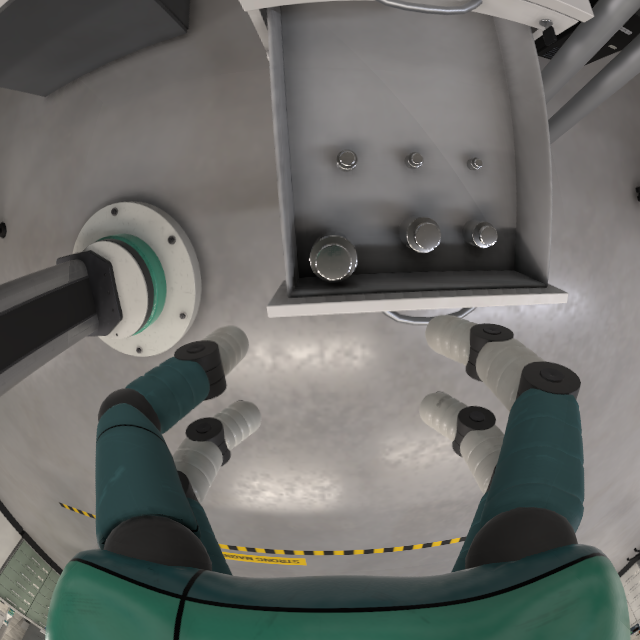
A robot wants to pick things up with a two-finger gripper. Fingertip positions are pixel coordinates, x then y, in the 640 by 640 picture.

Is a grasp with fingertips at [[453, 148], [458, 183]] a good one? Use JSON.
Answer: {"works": false, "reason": "misses"}

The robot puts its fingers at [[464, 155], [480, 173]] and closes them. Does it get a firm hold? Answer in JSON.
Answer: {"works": true}

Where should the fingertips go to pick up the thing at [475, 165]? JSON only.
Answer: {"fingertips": [[456, 169], [486, 159]]}

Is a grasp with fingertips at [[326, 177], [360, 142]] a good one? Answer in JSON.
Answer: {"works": true}

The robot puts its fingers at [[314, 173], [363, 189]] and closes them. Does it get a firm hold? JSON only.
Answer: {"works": false, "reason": "misses"}

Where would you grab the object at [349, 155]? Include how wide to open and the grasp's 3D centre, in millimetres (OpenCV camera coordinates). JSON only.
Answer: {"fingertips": [[328, 158], [362, 167]], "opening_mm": 51, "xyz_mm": [37, -228, 427]}

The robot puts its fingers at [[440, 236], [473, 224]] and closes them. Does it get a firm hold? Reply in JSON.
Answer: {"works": false, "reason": "finger_hits_object"}

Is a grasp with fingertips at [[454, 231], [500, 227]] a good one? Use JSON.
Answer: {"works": true}

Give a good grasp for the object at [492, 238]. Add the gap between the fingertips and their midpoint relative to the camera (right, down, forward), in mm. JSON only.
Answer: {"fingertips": [[474, 252], [481, 214]], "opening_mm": 60, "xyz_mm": [241, -132, 436]}

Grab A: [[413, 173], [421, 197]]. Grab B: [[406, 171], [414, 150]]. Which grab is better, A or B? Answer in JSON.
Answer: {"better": "B", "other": "misses"}

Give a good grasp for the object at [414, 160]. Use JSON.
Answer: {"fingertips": [[403, 148], [419, 174]]}

